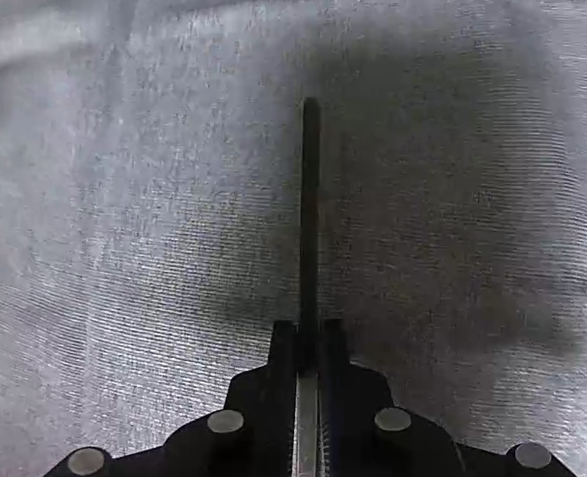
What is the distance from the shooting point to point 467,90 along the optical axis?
12.5cm

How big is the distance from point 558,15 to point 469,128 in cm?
5.8

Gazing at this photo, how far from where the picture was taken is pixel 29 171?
6.33 inches

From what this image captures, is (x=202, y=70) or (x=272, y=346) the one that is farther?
(x=202, y=70)

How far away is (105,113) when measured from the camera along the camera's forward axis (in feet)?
0.510

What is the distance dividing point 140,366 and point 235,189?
0.064 metres

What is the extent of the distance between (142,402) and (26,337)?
0.187 feet

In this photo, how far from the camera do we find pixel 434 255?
0.120 meters

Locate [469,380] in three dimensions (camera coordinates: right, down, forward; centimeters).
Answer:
(4.7, 3.9, 11.1)

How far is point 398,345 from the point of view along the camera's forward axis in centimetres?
11.8

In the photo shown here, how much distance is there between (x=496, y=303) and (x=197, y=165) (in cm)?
9.9

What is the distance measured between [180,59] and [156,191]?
0.050 m

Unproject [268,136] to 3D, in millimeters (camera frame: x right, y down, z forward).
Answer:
(-8, -32, 138)

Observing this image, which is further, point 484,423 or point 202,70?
point 202,70

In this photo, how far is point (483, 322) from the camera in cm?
11.3

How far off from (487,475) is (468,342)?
0.050 m

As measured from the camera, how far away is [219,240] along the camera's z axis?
0.135 m

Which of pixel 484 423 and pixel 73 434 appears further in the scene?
pixel 73 434

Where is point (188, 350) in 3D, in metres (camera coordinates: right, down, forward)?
(-0.032, 0.034, 0.131)

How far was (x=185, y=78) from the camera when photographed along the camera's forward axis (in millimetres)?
150

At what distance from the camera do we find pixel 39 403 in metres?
0.141
